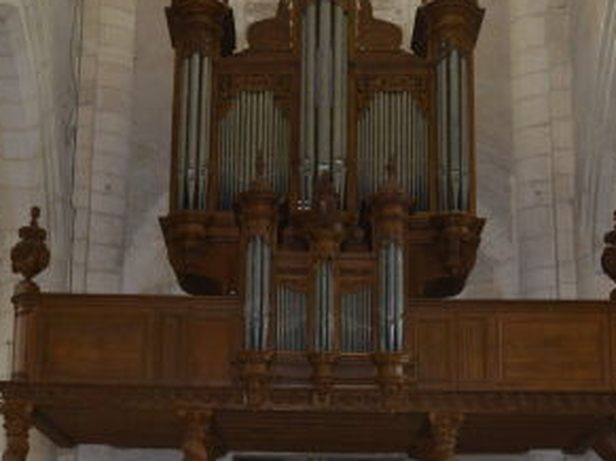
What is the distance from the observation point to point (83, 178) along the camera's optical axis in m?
13.7

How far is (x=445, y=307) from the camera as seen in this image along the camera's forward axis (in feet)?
35.5

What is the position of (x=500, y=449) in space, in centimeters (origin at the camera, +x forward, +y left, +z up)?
(1296, -191, -217)

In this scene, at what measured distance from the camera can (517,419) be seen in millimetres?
11080

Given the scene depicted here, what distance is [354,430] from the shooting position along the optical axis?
11460mm

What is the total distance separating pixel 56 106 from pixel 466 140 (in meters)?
4.09

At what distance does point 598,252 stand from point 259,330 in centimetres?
429

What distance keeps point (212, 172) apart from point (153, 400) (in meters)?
2.51

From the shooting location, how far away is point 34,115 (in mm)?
12281

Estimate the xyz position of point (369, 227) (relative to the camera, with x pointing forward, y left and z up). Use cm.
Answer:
(1187, -55, 3)

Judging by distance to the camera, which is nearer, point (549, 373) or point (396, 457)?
point (549, 373)

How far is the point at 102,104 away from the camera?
1403 centimetres

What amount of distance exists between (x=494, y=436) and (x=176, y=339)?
10.7 feet

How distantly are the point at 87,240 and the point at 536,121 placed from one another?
4.86m

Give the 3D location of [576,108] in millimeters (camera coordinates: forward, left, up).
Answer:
(13822, -2782, 1253)

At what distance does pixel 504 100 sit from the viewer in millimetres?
14542

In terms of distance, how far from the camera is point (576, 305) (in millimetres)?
10787

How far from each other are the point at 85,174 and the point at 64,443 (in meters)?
2.94

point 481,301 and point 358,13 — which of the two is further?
point 358,13

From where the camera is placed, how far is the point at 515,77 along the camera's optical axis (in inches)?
563
